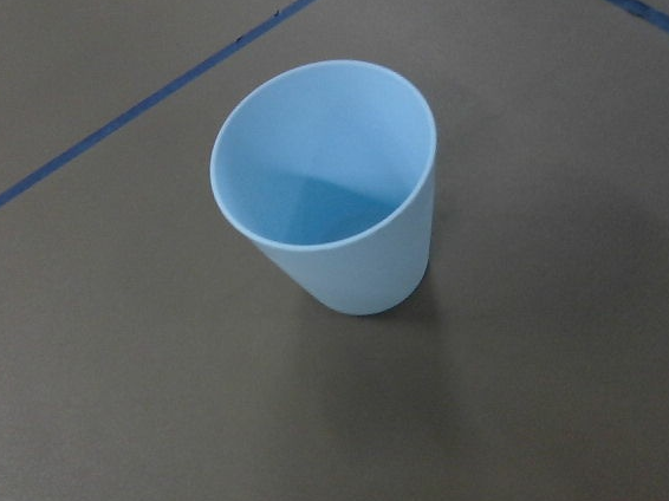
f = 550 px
How far from the camera would you say point (25, 226) is?
Answer: Point (25, 226) sits about 31.9 cm away.
How far from the camera would you say point (389, 76) is?
Answer: Point (389, 76) sits about 18.9 cm away.
How far from the camera would you say point (92, 435) is?
Answer: Point (92, 435) sits about 23.8 cm away.
How far from the camera would you say point (268, 69) is?
Answer: Point (268, 69) sits about 35.0 cm away.
